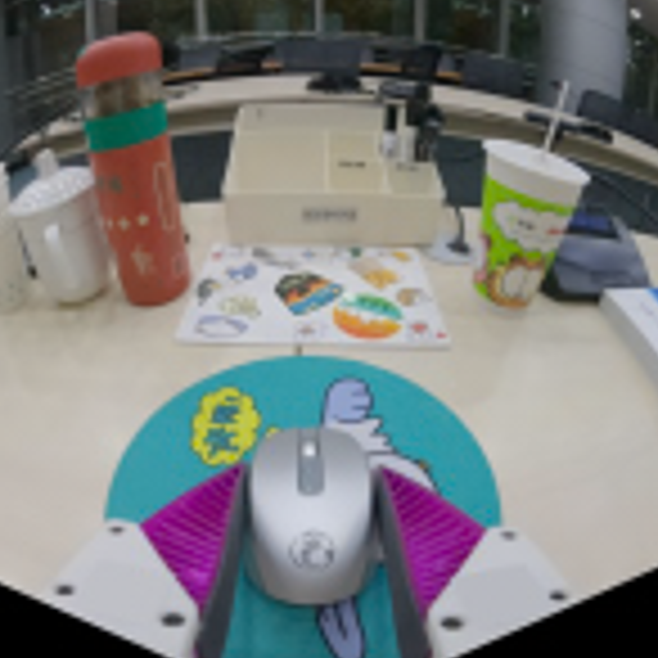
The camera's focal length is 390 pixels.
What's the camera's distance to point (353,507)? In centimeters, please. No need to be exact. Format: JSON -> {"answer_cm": 14}
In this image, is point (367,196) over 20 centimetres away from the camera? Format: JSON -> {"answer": true}
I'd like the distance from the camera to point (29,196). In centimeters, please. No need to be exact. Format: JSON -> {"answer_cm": 24}
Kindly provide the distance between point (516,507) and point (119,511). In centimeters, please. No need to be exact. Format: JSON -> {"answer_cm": 22}
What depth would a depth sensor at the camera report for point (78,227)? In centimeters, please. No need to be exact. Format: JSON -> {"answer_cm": 27}
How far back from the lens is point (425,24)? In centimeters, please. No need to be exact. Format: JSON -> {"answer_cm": 376}
